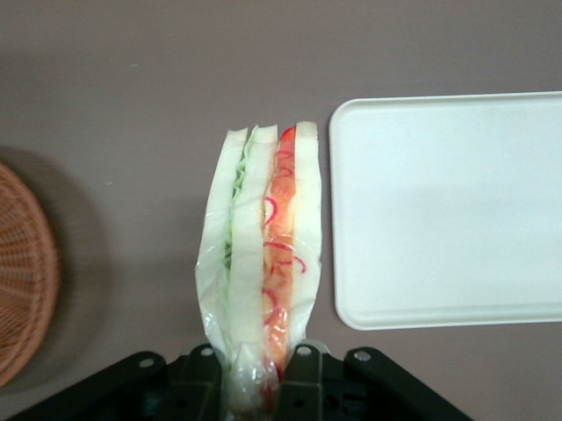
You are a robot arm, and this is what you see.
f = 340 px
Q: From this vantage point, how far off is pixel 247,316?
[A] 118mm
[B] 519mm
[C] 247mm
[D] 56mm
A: [A]
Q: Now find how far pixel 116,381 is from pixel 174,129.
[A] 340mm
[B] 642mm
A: [A]
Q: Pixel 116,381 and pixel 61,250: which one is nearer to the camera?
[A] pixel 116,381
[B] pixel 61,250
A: [A]
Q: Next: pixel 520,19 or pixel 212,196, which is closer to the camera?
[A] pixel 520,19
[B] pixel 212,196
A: [B]
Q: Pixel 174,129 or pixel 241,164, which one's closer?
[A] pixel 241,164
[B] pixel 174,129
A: [A]
